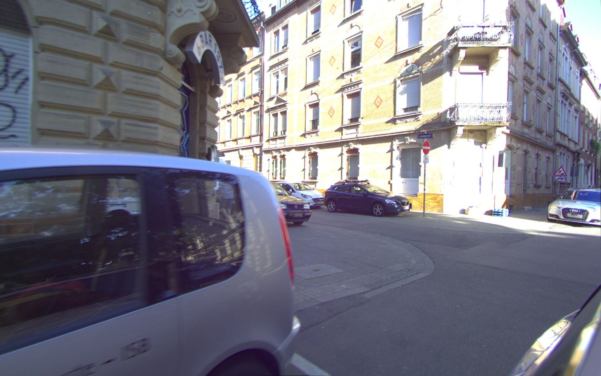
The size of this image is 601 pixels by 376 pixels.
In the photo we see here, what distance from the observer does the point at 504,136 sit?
15.3 meters

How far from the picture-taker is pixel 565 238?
868 cm

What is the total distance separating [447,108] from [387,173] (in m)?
4.39

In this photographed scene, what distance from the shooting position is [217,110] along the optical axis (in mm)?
7385

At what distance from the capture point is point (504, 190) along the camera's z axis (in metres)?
15.6

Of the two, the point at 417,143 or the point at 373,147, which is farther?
the point at 373,147

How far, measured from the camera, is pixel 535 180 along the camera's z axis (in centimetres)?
1909

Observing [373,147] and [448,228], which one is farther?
[373,147]

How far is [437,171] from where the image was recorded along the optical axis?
15815 millimetres

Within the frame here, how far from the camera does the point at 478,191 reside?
14.9 metres

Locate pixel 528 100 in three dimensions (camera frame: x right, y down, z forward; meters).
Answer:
(13.79, -4.82, 18.49)

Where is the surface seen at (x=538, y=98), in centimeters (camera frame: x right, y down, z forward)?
(1501, -509, 1926)

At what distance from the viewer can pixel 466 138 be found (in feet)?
48.9

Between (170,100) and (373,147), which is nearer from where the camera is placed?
(170,100)

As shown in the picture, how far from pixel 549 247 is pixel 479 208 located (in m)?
7.51

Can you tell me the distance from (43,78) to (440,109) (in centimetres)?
1535

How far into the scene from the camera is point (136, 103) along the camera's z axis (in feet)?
14.9

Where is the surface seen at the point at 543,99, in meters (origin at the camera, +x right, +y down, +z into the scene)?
(16.06, -5.29, 20.19)

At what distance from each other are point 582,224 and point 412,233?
28.3ft

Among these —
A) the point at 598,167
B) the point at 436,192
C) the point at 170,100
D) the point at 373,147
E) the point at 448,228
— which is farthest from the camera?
the point at 598,167

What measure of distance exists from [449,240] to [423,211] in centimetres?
762

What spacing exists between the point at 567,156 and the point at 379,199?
2120 centimetres

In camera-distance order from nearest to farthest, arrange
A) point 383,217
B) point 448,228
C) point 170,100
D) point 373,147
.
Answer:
1. point 170,100
2. point 448,228
3. point 383,217
4. point 373,147
